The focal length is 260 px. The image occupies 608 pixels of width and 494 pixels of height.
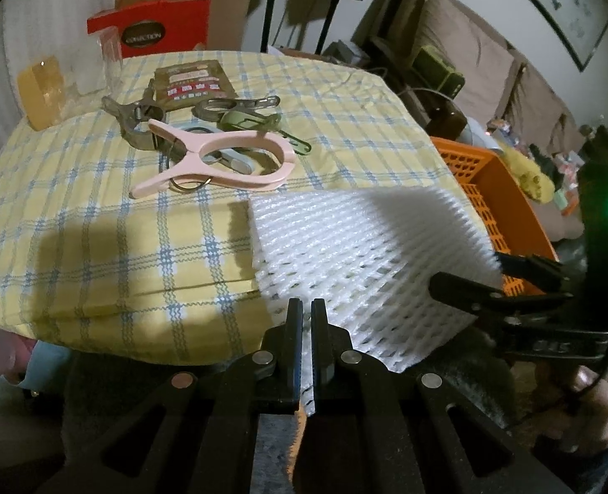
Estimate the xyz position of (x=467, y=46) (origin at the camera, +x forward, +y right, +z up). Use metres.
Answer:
(0.606, 0.621, 0.757)

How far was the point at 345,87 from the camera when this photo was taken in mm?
310

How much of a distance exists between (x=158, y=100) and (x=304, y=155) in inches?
6.64

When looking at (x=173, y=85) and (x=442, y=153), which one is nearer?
(x=173, y=85)

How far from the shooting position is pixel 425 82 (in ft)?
1.593

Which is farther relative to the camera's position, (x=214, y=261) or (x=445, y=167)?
(x=445, y=167)

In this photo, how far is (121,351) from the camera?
106 millimetres

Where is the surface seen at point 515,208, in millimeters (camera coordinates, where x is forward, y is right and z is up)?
(387, 424, 74)

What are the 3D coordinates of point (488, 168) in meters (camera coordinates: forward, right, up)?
(0.440, 0.401, 0.168)

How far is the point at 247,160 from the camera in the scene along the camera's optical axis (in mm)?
182

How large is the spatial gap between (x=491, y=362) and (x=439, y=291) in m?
0.084

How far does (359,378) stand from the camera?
0.067 meters

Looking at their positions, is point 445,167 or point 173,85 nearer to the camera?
point 173,85

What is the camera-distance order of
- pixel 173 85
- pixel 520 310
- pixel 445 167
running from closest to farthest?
1. pixel 520 310
2. pixel 173 85
3. pixel 445 167

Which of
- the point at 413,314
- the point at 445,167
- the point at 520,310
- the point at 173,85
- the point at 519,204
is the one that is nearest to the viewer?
the point at 520,310

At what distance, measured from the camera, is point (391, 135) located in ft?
0.901

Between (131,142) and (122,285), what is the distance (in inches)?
5.17

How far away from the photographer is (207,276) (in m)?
0.141

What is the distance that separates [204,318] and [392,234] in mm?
128

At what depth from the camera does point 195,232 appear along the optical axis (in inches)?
6.02

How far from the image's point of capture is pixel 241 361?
7.5 centimetres

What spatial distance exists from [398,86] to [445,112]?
0.228 meters

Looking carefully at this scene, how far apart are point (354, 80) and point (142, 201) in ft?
1.100
